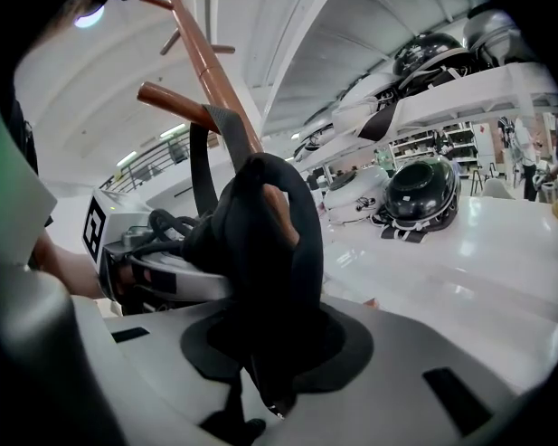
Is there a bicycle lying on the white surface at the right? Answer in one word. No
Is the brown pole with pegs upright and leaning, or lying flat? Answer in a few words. Upright and leaning
Compute the norm of the vector from the spot at pixel (x=267, y=235) to the spot at (x=365, y=283). 44.0 cm
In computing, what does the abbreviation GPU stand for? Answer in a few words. Graphics processing unit
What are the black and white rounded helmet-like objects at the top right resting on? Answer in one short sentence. They are resting on a white shelf.
Of the spot at (x=378, y=202) and the spot at pixel (x=267, y=235), which lies nearer to the camera? The spot at pixel (x=267, y=235)
